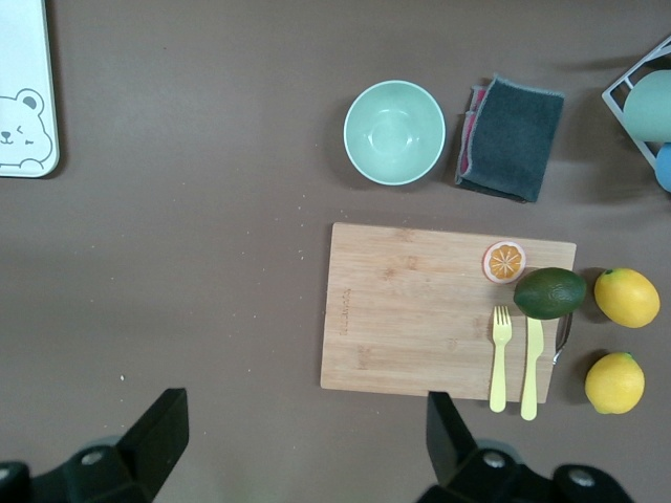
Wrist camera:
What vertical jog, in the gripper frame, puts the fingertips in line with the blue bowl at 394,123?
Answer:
up: 18.3 cm
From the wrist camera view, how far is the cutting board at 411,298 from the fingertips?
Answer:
40.6 cm
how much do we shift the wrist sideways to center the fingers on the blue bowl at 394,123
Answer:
right: 8.6 cm
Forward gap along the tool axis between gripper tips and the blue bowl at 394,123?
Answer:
37.1 cm
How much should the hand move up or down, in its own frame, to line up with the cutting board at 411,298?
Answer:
down: 4.7 cm
